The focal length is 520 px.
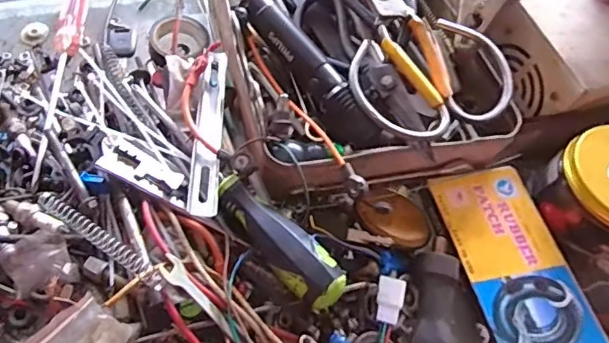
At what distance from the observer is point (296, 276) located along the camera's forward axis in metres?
0.350

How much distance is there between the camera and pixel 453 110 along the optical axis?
1.302ft

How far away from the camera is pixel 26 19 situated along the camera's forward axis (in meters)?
0.458

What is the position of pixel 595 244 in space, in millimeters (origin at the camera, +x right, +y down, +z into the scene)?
(206, 50, 443)

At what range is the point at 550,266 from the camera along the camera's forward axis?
420mm

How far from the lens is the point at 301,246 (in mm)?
352

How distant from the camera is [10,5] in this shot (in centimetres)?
47.0

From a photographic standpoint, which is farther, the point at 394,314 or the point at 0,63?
the point at 0,63

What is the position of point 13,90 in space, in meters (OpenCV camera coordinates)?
(-0.262, -0.072, 0.420)

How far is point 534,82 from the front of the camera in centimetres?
48.3

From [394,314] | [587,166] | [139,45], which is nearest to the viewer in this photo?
[394,314]

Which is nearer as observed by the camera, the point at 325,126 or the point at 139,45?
the point at 325,126

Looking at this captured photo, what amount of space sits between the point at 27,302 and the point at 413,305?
10.78 inches

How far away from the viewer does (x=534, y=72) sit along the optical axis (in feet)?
1.572

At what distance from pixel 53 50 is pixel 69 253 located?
19.5 centimetres

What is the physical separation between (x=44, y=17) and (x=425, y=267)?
407mm

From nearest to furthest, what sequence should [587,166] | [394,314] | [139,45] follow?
[394,314] → [587,166] → [139,45]

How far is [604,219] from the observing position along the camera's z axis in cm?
41.9

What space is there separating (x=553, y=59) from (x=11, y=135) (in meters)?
0.450

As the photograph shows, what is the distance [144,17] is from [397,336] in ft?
1.173

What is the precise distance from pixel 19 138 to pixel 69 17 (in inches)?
5.10

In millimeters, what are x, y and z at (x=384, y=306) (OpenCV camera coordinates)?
(50, 90, 382)
